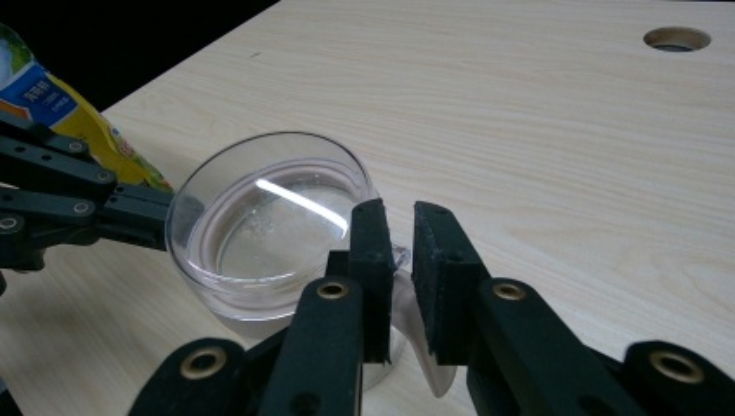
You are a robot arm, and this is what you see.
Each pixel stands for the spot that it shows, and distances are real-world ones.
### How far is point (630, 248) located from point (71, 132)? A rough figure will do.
Approx. 335 mm.

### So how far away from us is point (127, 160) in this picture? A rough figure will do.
Approx. 254 mm.

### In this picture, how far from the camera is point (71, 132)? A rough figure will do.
Approx. 223 mm.

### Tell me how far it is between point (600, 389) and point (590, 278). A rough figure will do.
Approx. 186 mm.

